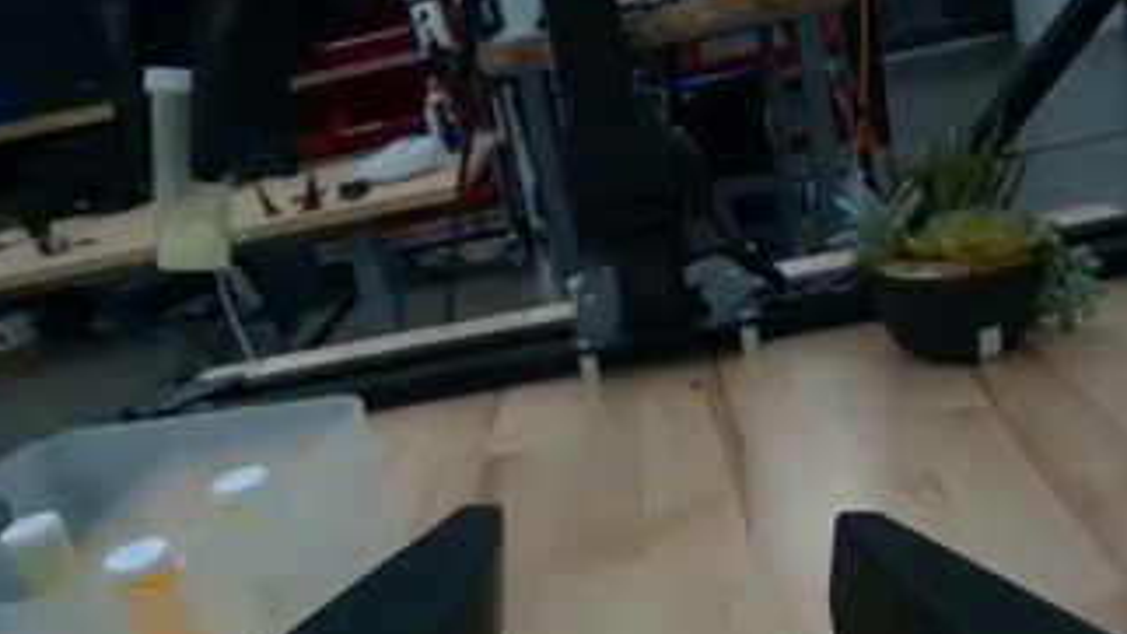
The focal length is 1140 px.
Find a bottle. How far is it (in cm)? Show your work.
Pixel: (194, 204)
Endpoints: (182, 73), (197, 272)
Span in pixels = √((197 - 182)² + (272 - 73)²) = 200 px
Real span ≈ 6.4 cm
Distance from the camera = focal length × real span / span in pixels = 1140 × 6.4 / 200 = 36.5 cm
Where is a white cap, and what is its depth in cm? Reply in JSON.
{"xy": [138, 558], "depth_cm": 46.5}
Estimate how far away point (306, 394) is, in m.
0.836
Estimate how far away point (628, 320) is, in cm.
77.5
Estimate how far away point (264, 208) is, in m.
2.559
